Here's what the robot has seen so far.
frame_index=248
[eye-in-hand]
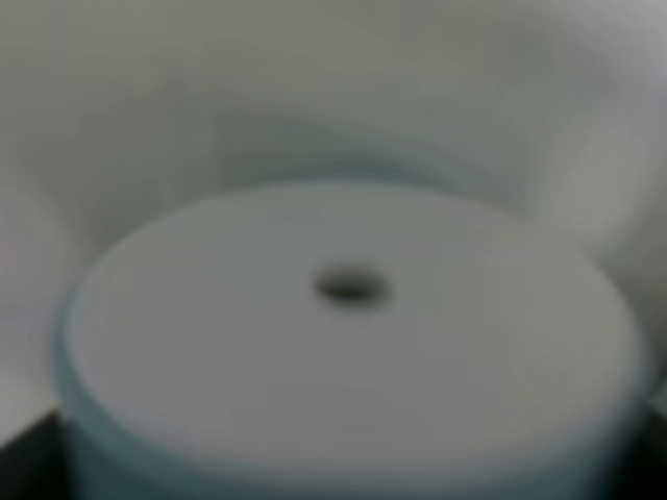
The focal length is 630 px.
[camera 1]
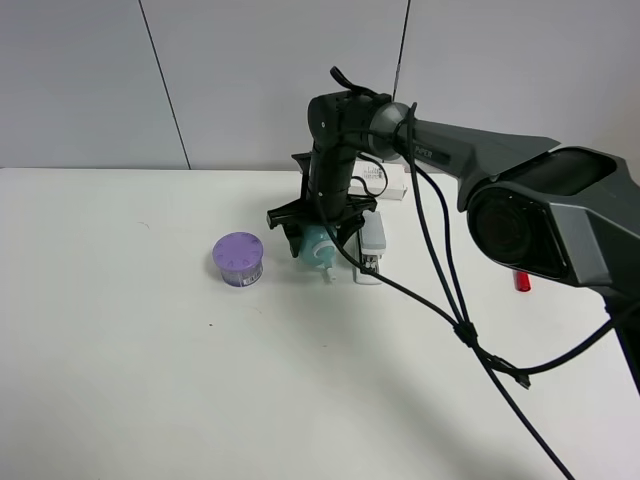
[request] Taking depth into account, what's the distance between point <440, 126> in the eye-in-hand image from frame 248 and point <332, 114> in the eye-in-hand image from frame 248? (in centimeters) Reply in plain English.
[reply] Close to 2.3cm.
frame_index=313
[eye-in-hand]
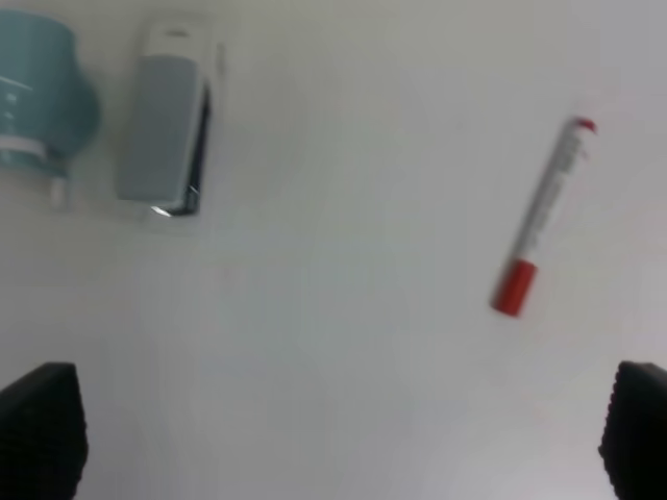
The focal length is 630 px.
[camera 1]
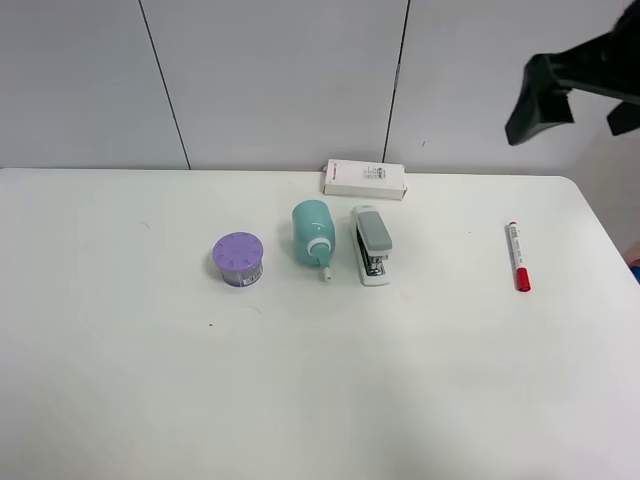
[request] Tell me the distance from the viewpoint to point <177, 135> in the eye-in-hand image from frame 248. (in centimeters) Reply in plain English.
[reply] About 14.2cm.
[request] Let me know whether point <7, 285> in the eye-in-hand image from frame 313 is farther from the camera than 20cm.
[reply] Yes
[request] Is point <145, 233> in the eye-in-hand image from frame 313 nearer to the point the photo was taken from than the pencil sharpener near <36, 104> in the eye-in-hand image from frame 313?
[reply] No
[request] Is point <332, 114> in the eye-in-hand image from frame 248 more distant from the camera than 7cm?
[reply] Yes
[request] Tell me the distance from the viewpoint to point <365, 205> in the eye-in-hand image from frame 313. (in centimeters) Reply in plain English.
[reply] It's roughly 44.0cm from the lens.
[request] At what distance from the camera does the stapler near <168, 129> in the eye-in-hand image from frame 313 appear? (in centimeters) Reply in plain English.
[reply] The stapler near <168, 129> in the eye-in-hand image from frame 313 sits about 36.5cm away.
